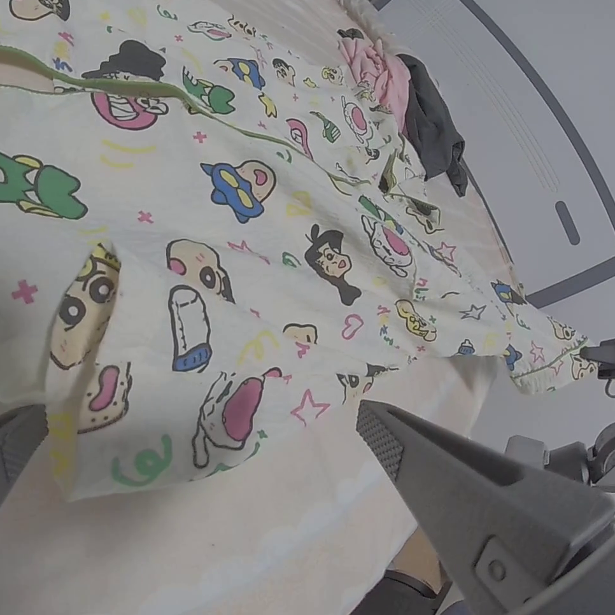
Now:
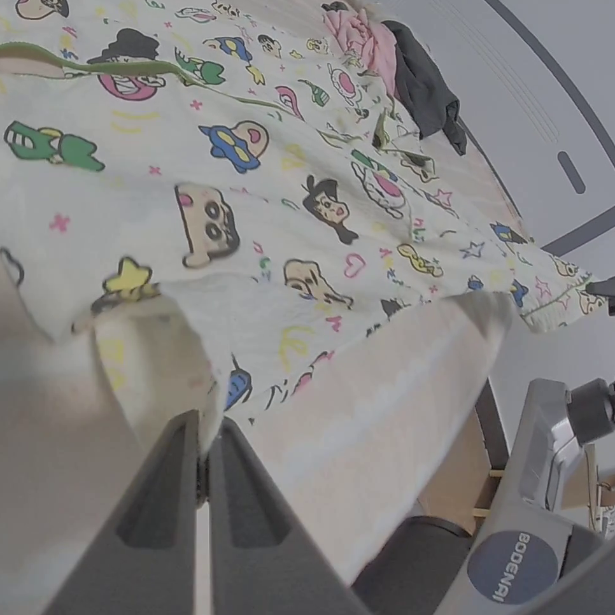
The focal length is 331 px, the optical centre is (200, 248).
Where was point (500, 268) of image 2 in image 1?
[497, 331]
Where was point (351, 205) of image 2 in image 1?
[354, 258]
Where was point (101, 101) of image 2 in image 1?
[92, 127]
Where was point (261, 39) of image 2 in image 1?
[276, 63]
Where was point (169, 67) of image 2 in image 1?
[174, 91]
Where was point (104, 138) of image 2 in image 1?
[89, 173]
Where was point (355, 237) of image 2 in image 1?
[357, 295]
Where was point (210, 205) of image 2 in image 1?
[205, 271]
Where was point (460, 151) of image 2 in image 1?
[460, 193]
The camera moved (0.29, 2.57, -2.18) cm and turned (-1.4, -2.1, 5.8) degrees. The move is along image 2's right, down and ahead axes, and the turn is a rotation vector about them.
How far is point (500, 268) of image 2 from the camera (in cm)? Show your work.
Match in image 1: (497, 331)
Lens distortion: too large to triangulate
Depth by eye ≈ 26.2 cm
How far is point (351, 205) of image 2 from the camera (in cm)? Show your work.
Match in image 1: (354, 258)
Lens distortion: too large to triangulate
Depth by eye ≈ 25.3 cm
